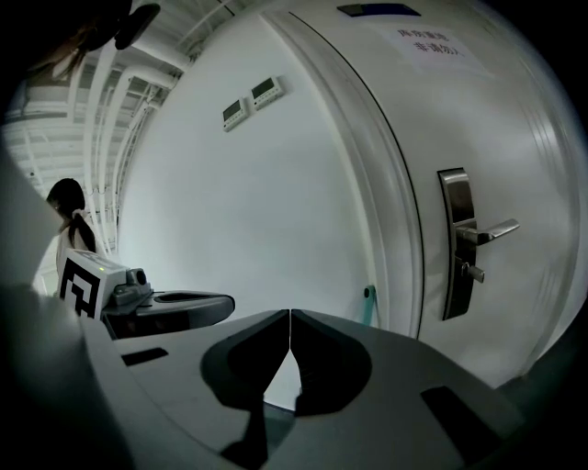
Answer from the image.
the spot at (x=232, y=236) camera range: 37 centimeters
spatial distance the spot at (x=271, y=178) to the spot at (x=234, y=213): 14 centimeters
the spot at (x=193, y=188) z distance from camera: 41 centimeters
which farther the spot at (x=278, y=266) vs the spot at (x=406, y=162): the spot at (x=278, y=266)
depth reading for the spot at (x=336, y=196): 26 centimeters
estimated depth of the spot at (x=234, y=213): 36 centimeters
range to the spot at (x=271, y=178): 31 centimeters
